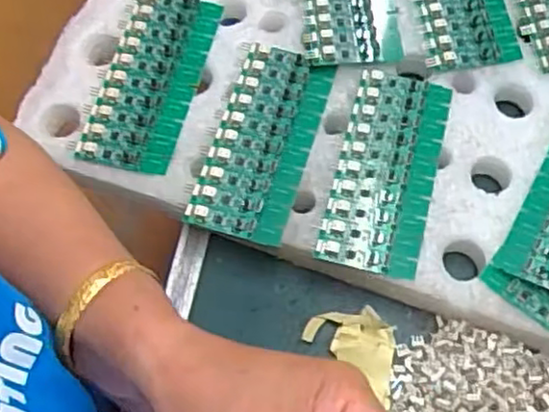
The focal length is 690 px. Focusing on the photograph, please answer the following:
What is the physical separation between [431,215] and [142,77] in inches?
8.52

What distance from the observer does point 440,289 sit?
1.332 ft

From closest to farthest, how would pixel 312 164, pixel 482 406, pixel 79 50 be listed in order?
1. pixel 482 406
2. pixel 312 164
3. pixel 79 50

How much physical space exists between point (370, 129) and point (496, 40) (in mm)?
116

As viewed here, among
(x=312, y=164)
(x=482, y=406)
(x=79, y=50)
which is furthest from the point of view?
(x=79, y=50)

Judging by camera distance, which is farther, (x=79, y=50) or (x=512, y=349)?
(x=79, y=50)

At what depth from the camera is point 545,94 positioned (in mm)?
456

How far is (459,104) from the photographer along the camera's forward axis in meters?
0.460

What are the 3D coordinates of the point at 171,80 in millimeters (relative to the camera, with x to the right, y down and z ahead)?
(-70, -85, 471)

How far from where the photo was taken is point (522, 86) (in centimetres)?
46.1

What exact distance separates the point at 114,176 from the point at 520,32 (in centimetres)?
29.5

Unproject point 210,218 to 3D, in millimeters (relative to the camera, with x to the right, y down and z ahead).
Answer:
(-40, 8, 430)

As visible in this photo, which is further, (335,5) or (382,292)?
(335,5)

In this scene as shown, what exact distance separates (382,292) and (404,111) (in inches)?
4.73

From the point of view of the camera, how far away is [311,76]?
468mm

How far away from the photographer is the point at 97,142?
0.457m

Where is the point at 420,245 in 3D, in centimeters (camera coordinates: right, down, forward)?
(9.0, 2.5, 42.0)

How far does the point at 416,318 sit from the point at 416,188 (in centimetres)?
8.3

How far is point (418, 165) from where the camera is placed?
17.27 inches

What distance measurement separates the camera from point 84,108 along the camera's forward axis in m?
0.468

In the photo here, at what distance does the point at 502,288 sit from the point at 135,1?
32.3 centimetres

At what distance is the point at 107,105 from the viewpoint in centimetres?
46.7

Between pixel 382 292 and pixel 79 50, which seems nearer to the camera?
pixel 382 292
